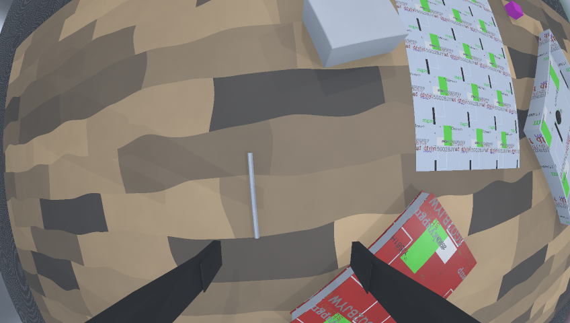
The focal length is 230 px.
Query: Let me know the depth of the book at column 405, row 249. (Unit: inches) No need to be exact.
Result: approx. 8 inches
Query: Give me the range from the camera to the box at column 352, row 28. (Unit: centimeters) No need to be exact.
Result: approx. 17 centimeters
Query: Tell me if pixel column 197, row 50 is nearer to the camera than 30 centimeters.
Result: yes
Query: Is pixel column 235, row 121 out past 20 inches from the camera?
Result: no
